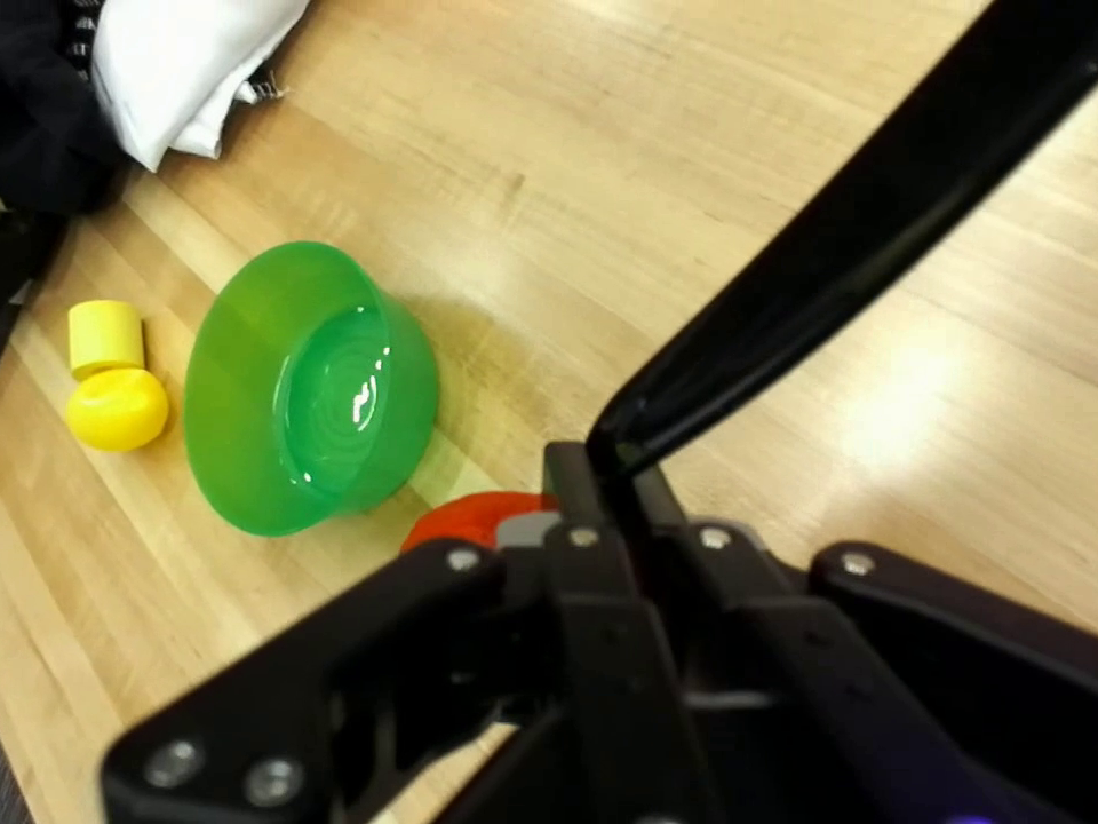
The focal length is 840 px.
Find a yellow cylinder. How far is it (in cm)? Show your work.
Position in the image: (106, 335)
Opposite edges: (68, 342), (141, 334)
Apparent size = sqrt((141 - 68)^2 + (342 - 334)^2) = 73 px
Physical size ≈ 3.8 cm
Depth = focal length * physical size / apparent size = 840 * 3.8 / 73 = 43.7 cm
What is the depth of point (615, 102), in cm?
32.1
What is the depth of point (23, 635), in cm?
51.4
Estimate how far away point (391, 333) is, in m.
0.313
